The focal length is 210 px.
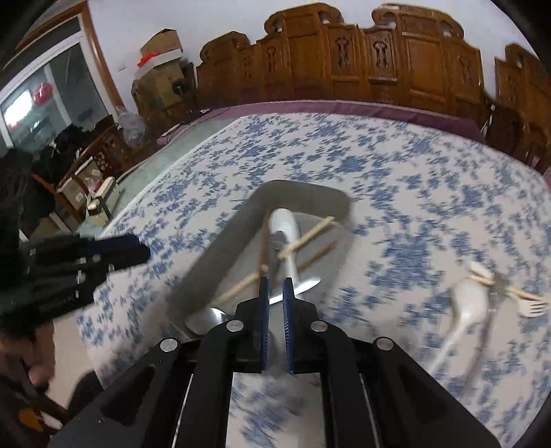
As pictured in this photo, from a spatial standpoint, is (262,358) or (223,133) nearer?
(262,358)

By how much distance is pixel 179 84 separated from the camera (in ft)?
4.207

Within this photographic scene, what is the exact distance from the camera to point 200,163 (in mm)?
506

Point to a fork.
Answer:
[534, 306]

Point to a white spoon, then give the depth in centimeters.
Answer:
(284, 221), 26.3 centimeters

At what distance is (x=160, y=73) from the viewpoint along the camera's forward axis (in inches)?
48.68

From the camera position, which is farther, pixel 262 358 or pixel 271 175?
pixel 271 175

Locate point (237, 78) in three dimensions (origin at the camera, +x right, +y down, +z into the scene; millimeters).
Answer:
(-281, -1162, 1277)

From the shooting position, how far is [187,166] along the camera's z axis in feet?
1.686

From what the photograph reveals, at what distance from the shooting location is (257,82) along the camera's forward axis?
1.220 m

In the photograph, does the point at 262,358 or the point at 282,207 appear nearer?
the point at 262,358

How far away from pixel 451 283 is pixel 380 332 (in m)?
0.105

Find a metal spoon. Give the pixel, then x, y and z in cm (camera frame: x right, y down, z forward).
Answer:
(207, 320), at (-7.3, 9.5, 20.9)

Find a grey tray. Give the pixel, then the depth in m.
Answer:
(219,248), 0.234 m

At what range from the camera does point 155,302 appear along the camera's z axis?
0.815 feet

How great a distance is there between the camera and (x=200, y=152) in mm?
556

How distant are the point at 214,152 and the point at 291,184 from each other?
36.1 cm

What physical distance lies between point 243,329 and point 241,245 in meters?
0.191

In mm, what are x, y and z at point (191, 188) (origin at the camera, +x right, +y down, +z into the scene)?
(-176, -94, 424)

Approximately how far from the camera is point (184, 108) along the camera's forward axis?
148.2 cm

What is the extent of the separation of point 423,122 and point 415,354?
953mm
